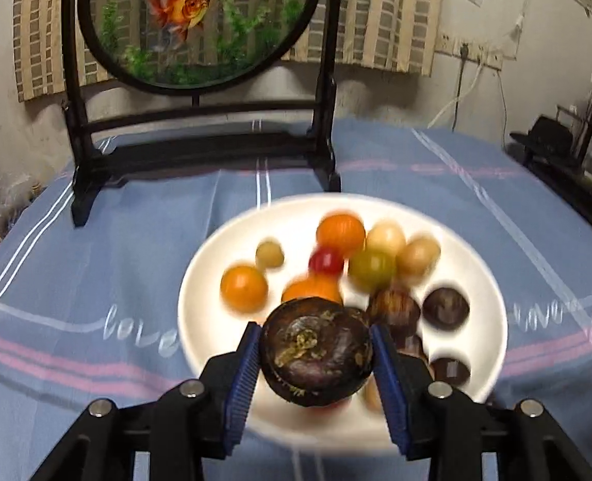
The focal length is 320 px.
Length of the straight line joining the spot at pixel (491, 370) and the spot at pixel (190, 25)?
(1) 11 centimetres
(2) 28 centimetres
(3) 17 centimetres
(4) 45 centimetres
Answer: 4
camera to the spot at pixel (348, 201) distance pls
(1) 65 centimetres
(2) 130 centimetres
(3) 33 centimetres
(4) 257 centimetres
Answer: 3
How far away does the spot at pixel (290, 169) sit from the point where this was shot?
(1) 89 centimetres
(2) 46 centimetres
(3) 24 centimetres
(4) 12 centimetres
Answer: 2
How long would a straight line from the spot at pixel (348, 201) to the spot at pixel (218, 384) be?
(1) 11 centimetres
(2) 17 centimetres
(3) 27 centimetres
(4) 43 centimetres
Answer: 3
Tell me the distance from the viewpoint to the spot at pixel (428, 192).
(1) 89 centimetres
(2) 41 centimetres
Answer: 2
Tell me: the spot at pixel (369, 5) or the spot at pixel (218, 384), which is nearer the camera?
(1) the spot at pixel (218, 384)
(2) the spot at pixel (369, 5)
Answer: 1
